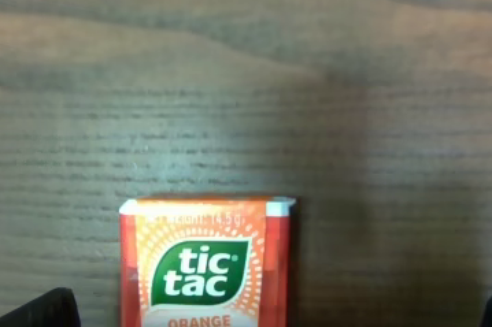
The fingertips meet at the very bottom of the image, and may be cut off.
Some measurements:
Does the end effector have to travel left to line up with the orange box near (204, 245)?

yep

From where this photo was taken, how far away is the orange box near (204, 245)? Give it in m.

From the lens, the orange box near (204, 245) is about 0.098 m away.

